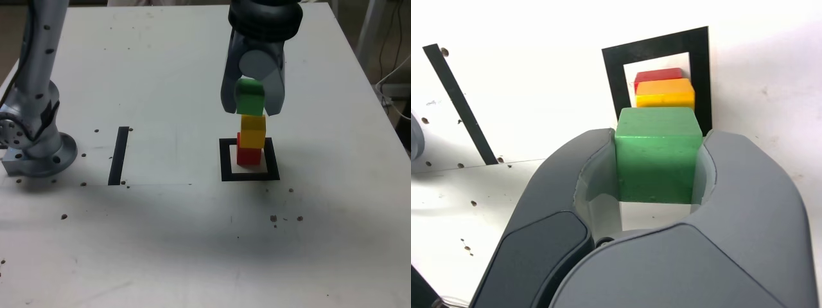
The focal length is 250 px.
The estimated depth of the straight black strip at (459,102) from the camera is 29.2 centimeters.
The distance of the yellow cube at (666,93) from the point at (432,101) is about 28.3 centimeters.
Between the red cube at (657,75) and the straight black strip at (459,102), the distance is 23.2 centimeters.
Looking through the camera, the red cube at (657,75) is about 22.3 centimeters away.
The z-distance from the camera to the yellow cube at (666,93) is 17.1 centimeters.
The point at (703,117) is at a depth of 25.6 centimeters.
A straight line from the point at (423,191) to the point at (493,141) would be 17.2 centimeters long.
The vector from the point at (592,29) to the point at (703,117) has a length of 13.9 centimeters.
